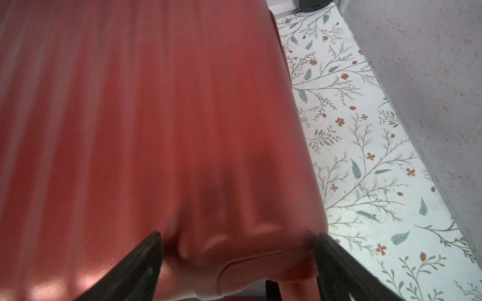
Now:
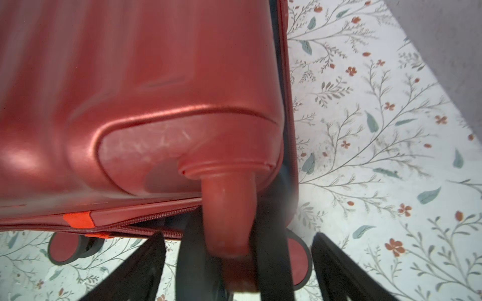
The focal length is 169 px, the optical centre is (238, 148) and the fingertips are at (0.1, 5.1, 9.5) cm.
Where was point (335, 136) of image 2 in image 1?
[325, 179]
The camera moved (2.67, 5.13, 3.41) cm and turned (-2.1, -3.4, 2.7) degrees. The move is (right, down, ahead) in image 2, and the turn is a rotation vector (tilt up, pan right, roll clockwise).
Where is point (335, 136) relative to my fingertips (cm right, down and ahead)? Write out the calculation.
In image 1: (325, 179)
Lens distortion: small, but non-square pixels can throw off triangulation
Depth ~ 26.5 cm
Right of the camera ~ 15.1 cm
Down from the camera ~ -1.7 cm
Offset = (right, down, depth) - fingertips = (15.1, -1.7, 26.5) - (0.1, 5.1, 9.5) = (15.0, -6.8, 17.0) cm
Would the fingertips close on that exact spot? no
